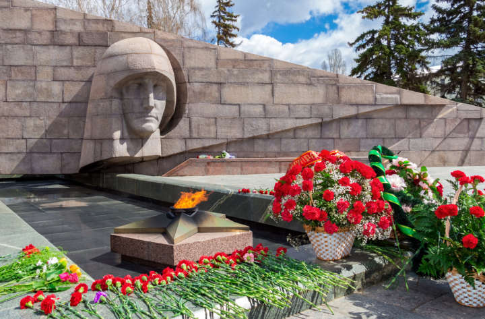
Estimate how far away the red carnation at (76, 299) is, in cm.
205.9
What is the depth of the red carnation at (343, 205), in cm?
275.4
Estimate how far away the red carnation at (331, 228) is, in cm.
280.7
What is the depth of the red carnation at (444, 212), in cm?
239.1
